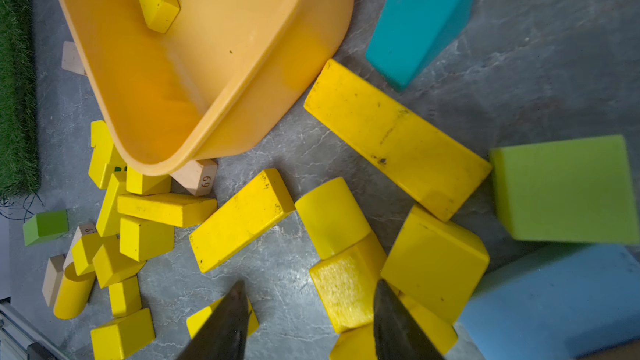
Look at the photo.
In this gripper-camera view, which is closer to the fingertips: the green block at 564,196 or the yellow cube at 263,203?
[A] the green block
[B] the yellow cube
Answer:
B
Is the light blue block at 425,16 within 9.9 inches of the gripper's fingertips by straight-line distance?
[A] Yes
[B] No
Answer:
A
